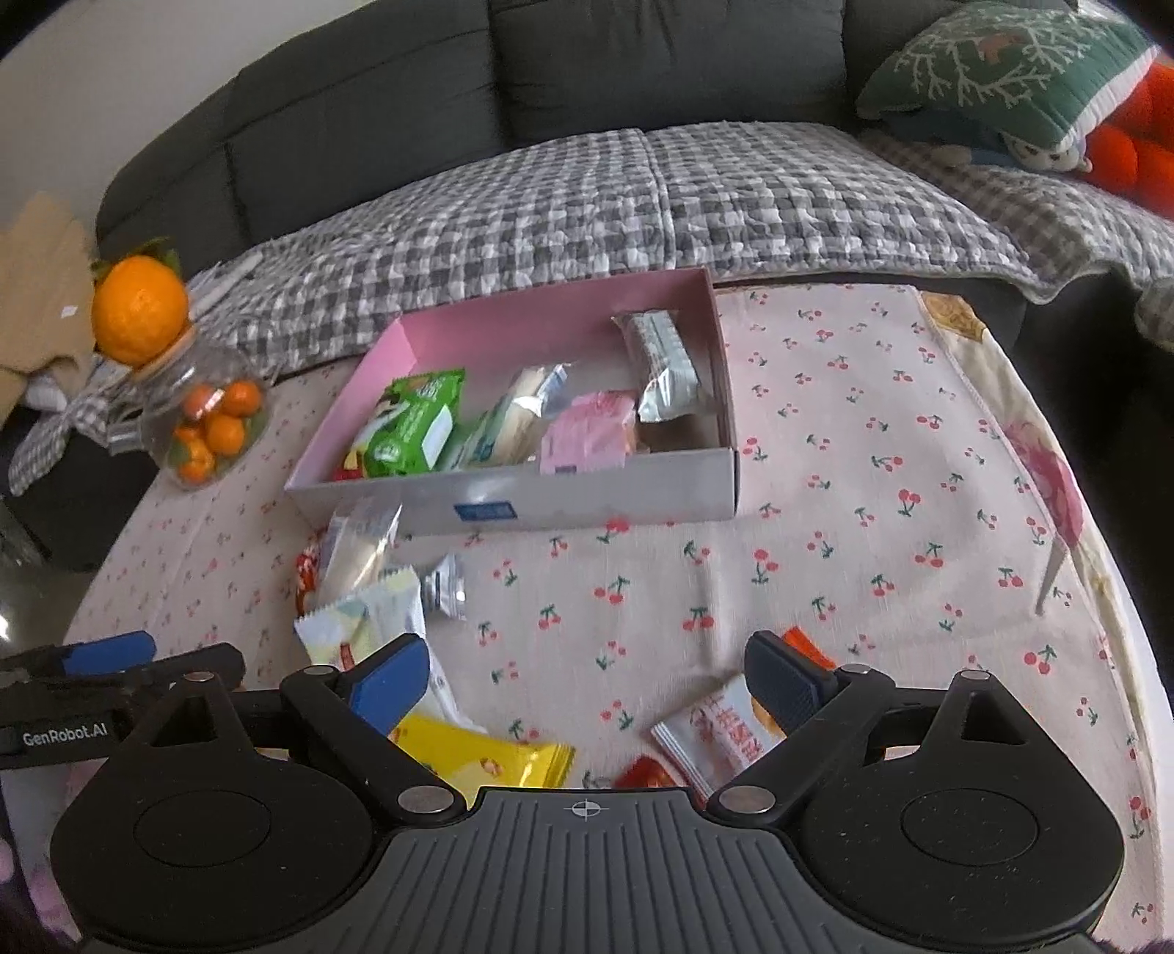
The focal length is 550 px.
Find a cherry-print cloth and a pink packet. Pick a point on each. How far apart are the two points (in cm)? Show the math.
Cherry-print cloth: at (910, 525), depth: about 23.2 cm
Pink packet: at (593, 435), depth: about 24.4 cm
Offset in the image plane: about 15.9 cm
Depth offset = 24.4 - 23.2 = 1.2 cm
Total distance = sqrt(offset in the image plane^2 + depth offset^2) = sqrt(15.9^2 + 1.2^2) = 15.9 cm
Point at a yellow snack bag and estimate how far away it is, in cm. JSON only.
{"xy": [470, 759], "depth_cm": 18.0}
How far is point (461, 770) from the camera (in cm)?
17.7
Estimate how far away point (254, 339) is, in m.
0.465
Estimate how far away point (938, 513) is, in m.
0.231
